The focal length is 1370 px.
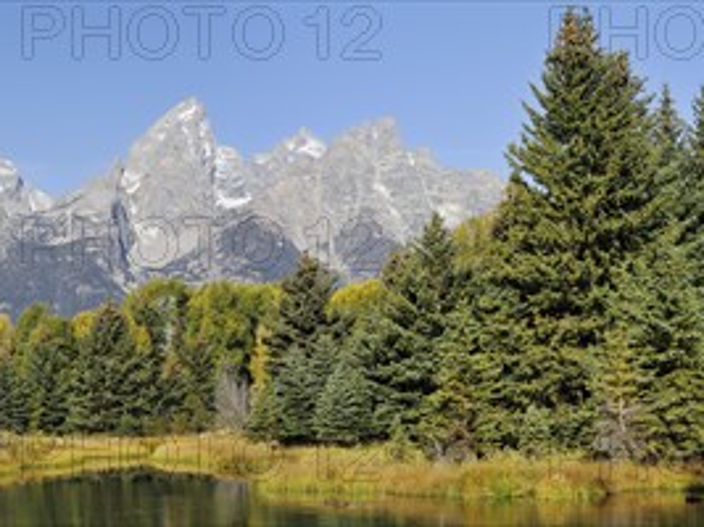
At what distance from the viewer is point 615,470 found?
38849mm

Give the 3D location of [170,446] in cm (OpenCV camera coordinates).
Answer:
(-1012, 1020, 7601)

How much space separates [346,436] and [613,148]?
76.9ft

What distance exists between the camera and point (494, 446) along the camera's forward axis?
4459cm

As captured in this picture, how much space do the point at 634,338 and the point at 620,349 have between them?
59 centimetres

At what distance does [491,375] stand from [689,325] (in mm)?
6503

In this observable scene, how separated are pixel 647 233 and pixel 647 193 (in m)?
2.05

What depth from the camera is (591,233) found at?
4456 centimetres

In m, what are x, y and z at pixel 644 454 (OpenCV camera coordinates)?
(8.61, 5.63, 40.98)

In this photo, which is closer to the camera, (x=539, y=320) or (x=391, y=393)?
(x=539, y=320)

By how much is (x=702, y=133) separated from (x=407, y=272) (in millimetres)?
15439

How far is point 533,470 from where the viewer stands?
3759cm

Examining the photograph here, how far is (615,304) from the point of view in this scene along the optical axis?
139 feet

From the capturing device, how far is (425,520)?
30409 millimetres

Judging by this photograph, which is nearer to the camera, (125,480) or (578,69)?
(578,69)

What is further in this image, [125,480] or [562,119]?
[125,480]

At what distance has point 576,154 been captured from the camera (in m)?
44.9

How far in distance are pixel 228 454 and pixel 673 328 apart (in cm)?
3108

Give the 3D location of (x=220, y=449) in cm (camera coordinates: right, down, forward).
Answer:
(-682, 962, 7080)

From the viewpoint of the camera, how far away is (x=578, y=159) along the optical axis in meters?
44.8
